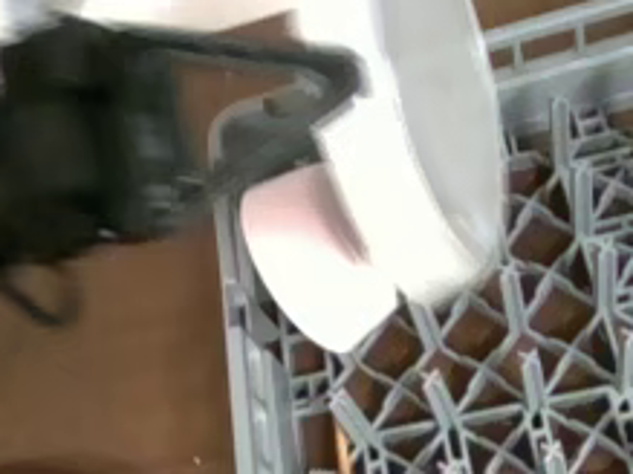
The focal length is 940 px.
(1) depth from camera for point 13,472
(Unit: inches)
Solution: 25.7 in
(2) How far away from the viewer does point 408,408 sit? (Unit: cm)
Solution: 59.0 cm
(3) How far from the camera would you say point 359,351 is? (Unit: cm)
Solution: 61.1 cm
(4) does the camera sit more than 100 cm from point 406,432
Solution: No
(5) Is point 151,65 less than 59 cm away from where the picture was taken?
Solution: Yes
